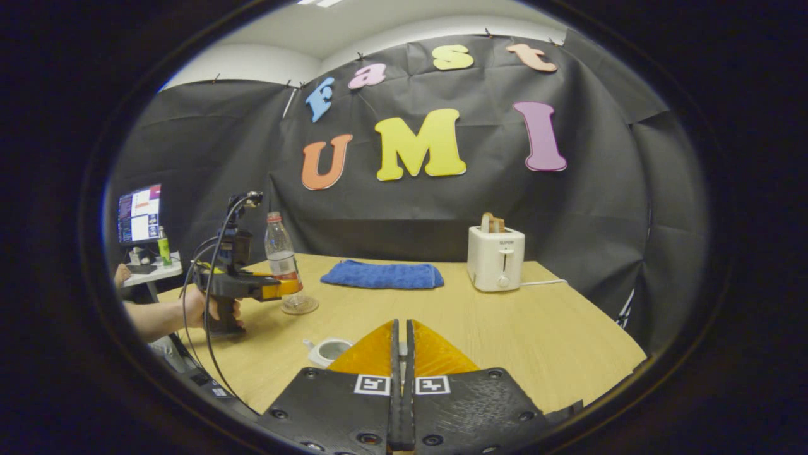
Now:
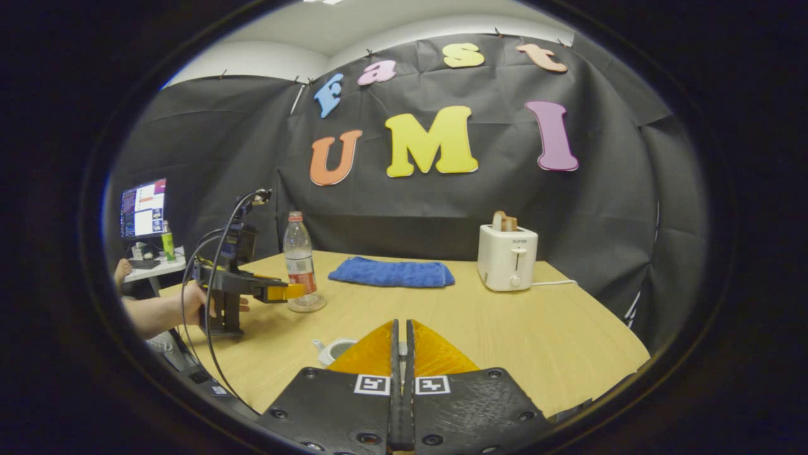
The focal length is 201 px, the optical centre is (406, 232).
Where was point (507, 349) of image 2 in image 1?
[495, 349]
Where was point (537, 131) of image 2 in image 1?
[525, 132]
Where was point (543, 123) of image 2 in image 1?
[531, 124]
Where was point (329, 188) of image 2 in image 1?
[320, 192]
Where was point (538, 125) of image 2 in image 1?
[525, 126]
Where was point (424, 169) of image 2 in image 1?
[413, 172]
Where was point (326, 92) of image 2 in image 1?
[317, 96]
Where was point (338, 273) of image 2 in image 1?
[330, 276]
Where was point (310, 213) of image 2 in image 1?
[302, 217]
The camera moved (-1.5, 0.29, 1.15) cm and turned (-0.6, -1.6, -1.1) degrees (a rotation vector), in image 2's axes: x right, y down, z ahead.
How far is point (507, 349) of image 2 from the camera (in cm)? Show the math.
Same point in image 1: (495, 349)
Lens distortion: too large to triangulate
Estimated depth ≈ 22.7 cm
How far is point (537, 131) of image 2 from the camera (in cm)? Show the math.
Same point in image 1: (525, 132)
Lens distortion: too large to triangulate
Estimated depth ≈ 48.3 cm
